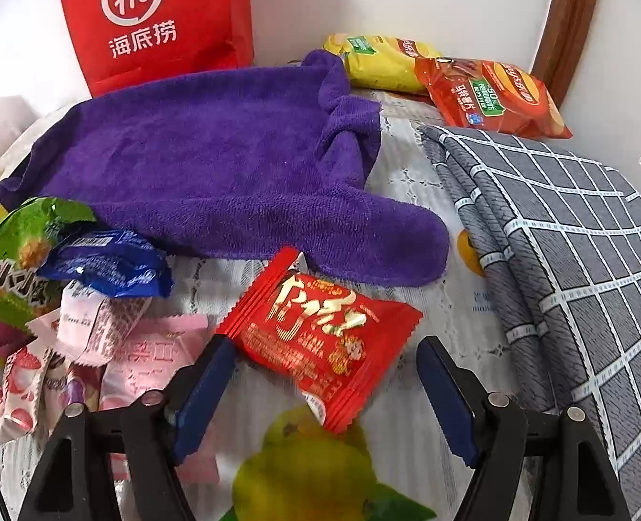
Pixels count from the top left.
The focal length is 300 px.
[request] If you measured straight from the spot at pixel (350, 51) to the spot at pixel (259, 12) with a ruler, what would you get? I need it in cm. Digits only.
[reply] 18.0
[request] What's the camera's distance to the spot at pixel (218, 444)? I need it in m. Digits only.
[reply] 0.094
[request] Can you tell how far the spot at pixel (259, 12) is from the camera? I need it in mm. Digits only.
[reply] 298
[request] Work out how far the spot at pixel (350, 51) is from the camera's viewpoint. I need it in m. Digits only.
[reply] 0.252
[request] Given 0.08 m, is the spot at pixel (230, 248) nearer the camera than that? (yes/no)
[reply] No
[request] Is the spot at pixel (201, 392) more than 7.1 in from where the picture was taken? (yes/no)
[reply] No
